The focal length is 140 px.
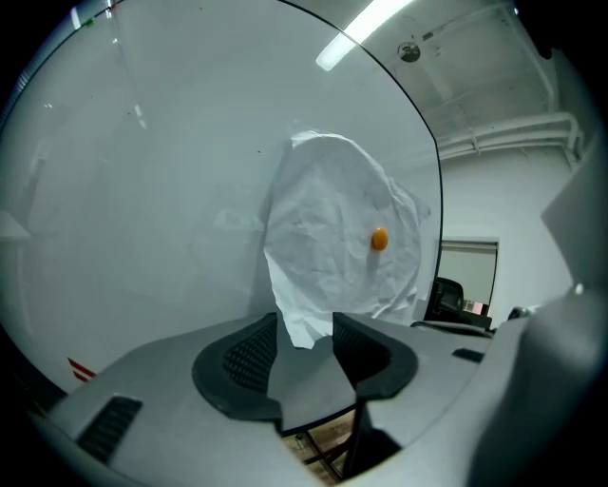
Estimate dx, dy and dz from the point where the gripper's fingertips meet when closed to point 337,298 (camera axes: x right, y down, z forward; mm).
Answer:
(27, 3, 31)

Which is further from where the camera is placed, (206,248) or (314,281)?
(314,281)

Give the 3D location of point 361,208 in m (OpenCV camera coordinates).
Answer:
(0.065, -0.039, 0.152)

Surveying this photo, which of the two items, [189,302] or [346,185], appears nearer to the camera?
[189,302]

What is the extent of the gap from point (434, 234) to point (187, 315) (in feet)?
1.650

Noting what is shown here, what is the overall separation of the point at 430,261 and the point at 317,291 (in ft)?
1.193

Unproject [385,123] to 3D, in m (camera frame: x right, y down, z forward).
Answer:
(0.143, -0.212, 0.187)

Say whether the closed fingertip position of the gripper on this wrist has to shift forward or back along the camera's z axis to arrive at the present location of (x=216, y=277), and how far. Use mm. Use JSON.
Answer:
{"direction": "back", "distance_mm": 19}

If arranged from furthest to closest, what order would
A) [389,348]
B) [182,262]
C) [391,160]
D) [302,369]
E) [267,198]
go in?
1. [391,160]
2. [302,369]
3. [267,198]
4. [182,262]
5. [389,348]

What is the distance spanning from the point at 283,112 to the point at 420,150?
37.7 cm

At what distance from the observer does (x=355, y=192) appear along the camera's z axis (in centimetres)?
14.5

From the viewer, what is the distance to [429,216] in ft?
0.931

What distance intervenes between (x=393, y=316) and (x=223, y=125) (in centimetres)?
33.8

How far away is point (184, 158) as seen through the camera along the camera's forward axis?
0.245ft

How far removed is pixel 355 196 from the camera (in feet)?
0.479

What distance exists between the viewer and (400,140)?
21.1 centimetres

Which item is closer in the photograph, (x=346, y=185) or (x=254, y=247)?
(x=254, y=247)

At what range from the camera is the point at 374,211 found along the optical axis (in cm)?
16.5

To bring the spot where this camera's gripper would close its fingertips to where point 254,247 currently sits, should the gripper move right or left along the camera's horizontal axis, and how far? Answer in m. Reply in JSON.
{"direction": "left", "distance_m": 0.044}

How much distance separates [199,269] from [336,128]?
191mm

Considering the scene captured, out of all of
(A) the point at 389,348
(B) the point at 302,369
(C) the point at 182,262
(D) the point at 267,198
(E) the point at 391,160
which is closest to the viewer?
(A) the point at 389,348

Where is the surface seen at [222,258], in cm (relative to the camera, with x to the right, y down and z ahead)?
(-5.6, 1.0, 9.3)

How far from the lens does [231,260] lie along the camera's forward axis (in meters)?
0.096

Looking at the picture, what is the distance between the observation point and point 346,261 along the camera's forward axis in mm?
144

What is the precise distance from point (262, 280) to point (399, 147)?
0.309 metres

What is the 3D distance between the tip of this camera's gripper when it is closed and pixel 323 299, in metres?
0.024

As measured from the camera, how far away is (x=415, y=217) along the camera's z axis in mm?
222
